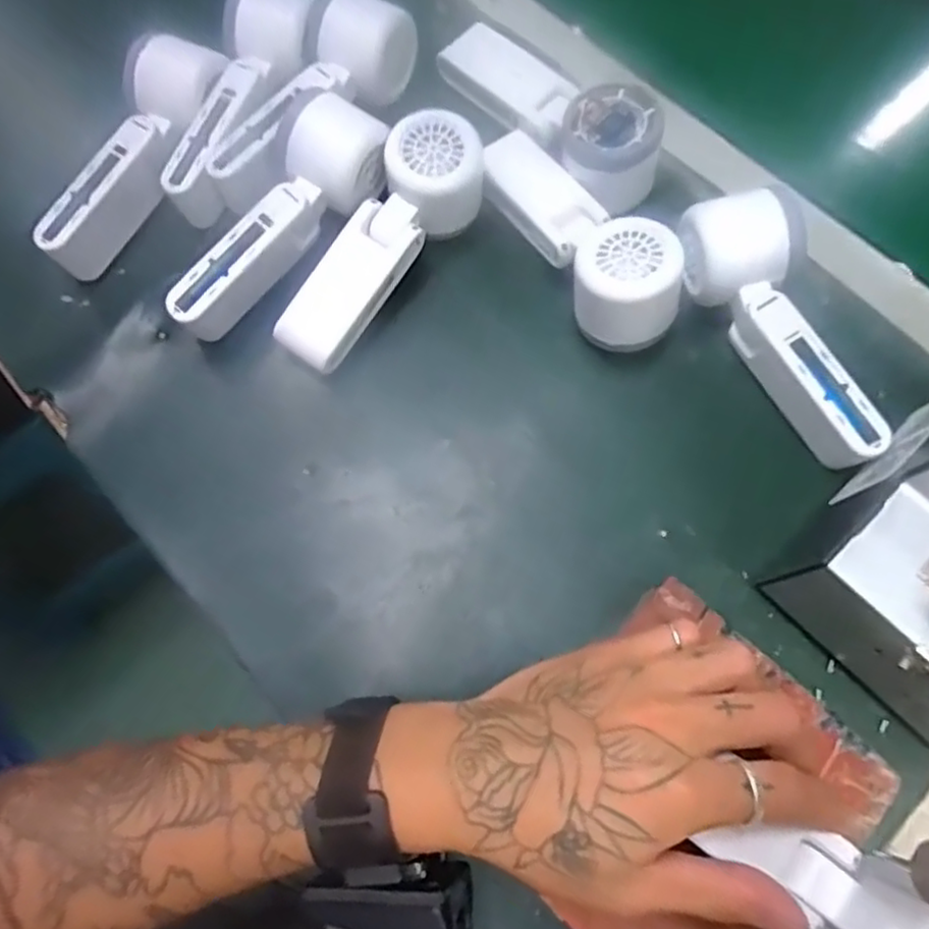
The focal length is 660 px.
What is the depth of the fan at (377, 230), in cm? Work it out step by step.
Endpoints: (464, 119), (314, 369)
Real size ≈ 17.6 cm
Size in pixels = sqrt((464 - 314)^2 + (369 - 119)^2) = 292 px
Distance = focal length * real size / size in pixels = 660 * 17.6 / 292 = 39.8 cm
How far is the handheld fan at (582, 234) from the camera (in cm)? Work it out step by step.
Endpoints: (514, 130), (660, 339)
Real size ≈ 15.3 cm
Size in pixels = sqrt((660 - 514)^2 + (339 - 130)^2) = 255 px
Distance = focal length * real size / size in pixels = 660 * 15.3 / 255 = 39.6 cm
